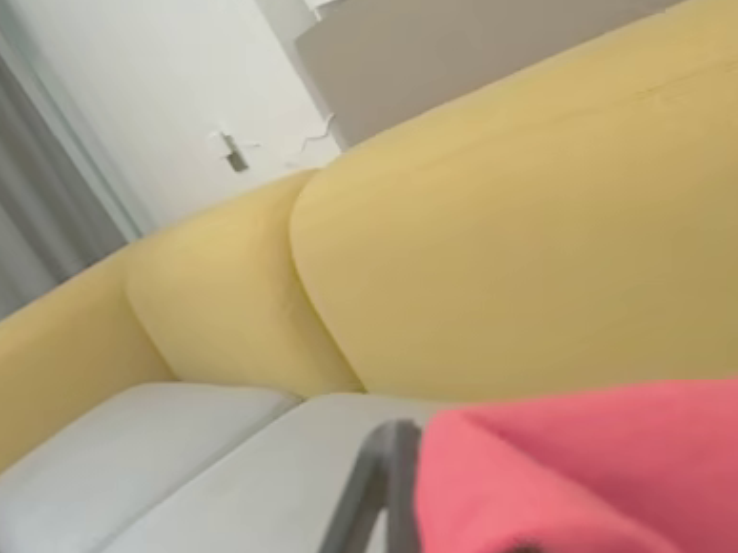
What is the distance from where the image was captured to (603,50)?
0.985 m

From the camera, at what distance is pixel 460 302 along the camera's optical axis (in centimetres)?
120.6

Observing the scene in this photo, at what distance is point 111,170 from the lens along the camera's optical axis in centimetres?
329.4

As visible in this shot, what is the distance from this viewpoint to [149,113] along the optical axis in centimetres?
268.6

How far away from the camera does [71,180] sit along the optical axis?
367.9 centimetres

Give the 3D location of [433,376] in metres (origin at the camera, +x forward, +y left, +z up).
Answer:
(1.385, -0.099, -0.151)

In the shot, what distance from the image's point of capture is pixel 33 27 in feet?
10.199

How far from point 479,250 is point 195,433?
0.869 metres

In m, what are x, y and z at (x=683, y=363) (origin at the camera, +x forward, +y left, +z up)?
(0.900, -0.312, -0.085)

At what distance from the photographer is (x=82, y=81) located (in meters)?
3.004

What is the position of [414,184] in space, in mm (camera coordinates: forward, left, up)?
(1216, -61, 117)

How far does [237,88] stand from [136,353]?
950 mm

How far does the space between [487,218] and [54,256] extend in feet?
9.430

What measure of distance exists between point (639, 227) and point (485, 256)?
27.0cm

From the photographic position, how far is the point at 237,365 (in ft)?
6.842

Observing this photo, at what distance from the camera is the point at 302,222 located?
5.120ft

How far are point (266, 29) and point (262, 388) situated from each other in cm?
71.0
